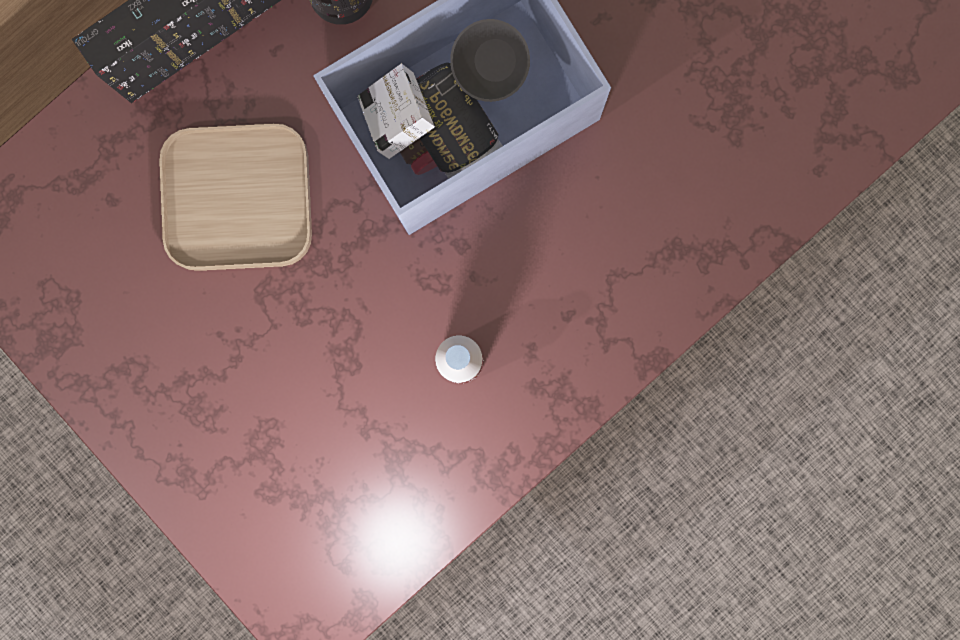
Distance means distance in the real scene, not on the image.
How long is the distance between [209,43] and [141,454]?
557 mm

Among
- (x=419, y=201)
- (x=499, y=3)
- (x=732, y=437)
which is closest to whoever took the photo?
(x=419, y=201)

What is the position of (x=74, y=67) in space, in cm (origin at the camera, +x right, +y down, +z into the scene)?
(-65.6, -40.8, 256.5)

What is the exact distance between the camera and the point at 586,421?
6.939 ft

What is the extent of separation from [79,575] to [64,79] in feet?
3.03

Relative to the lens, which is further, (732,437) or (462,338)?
(732,437)

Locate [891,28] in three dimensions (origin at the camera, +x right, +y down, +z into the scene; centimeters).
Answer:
(55.5, -39.3, 213.7)

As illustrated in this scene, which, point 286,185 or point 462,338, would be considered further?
point 286,185

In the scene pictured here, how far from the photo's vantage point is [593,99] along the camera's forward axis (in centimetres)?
192.8

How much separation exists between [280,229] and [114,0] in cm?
58.0

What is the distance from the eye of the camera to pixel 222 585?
2.11m

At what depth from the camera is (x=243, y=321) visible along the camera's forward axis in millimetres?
2128

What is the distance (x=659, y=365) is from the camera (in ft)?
6.95

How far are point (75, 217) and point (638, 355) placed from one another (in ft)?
2.56

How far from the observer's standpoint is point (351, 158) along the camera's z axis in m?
2.14

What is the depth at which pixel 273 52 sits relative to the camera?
2146 millimetres

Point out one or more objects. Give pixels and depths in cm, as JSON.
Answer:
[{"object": "bottle", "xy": [459, 359], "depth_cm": 193.5}, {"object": "box", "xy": [395, 111], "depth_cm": 194.1}]

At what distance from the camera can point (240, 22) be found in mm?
2125
